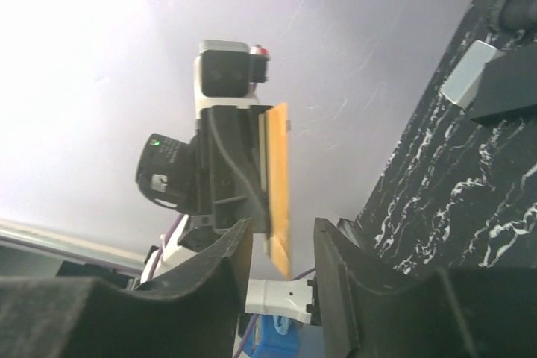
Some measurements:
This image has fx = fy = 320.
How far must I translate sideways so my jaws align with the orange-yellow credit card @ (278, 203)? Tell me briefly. Roughly 0.003 m right for the orange-yellow credit card @ (278, 203).
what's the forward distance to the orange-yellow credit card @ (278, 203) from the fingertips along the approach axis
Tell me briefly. Approx. 0.033 m.
